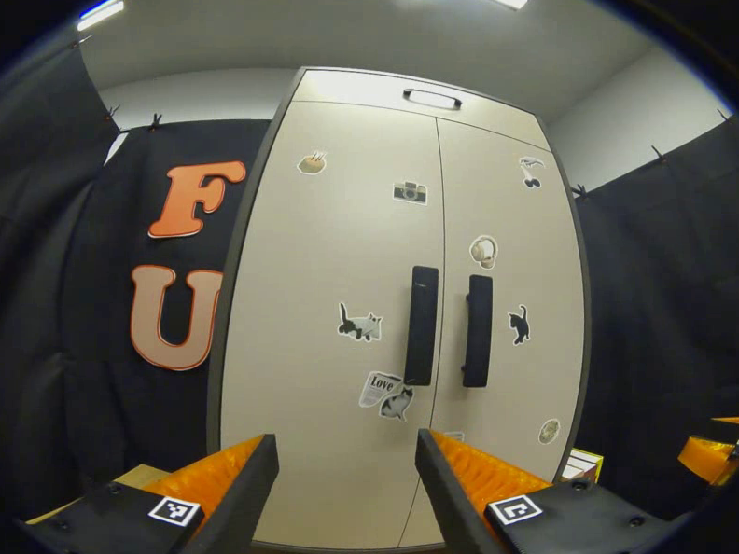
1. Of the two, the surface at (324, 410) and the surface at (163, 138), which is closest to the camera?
the surface at (324, 410)
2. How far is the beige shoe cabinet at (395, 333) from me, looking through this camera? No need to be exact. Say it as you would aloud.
three hundred twenty-four millimetres
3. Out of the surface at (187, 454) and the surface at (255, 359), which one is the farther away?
the surface at (187, 454)
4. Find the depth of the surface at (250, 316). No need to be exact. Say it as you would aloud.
three hundred seven millimetres
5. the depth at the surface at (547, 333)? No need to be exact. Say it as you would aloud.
three hundred forty-nine millimetres
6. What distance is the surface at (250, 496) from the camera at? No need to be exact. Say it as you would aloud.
eighty-one millimetres
